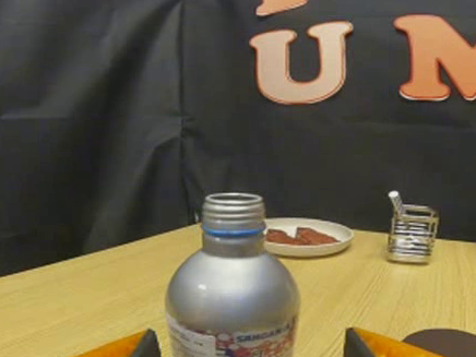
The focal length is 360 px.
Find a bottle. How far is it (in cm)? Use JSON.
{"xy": [234, 293], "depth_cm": 16.3}
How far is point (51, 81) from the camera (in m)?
0.960
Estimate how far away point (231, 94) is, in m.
1.229
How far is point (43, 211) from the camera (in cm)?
102.8
